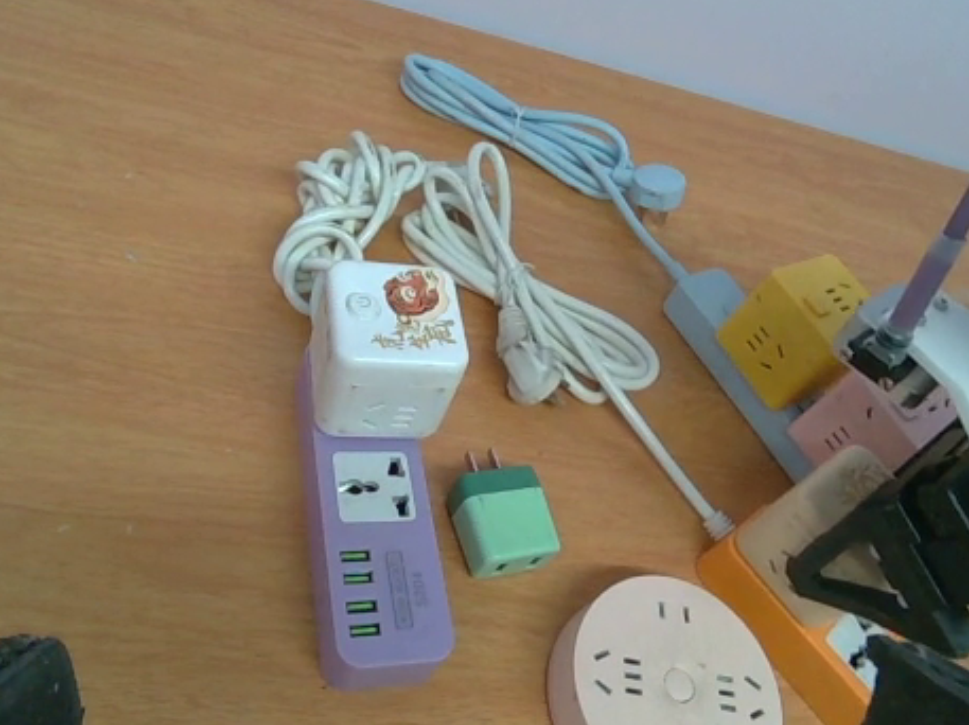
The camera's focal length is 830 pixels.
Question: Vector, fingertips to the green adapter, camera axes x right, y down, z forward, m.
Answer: [0.018, 0.020, 0.286]

